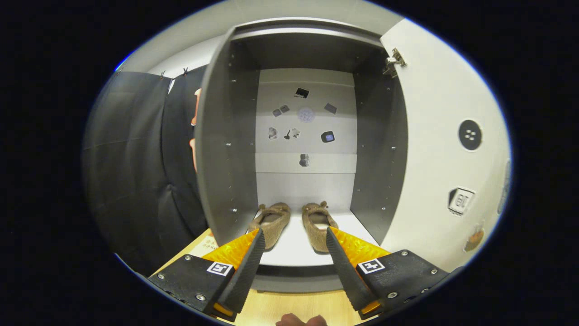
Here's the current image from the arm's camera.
The depth at the spot at pixel x=258, y=222 is 33.1 centimeters.
Looking at the spot at pixel x=286, y=97 and the spot at pixel x=184, y=161, the one further back is the spot at pixel x=184, y=161.
Between the spot at pixel x=255, y=204 and the spot at pixel x=412, y=159, the more distant from the lens is the spot at pixel x=255, y=204.
Taking depth into account, the spot at pixel x=258, y=222 and the spot at pixel x=184, y=161 are 67.8 centimeters apart.
The spot at pixel x=338, y=72 lies at a distance from the spot at pixel x=354, y=93 of about 11.7 centimeters.
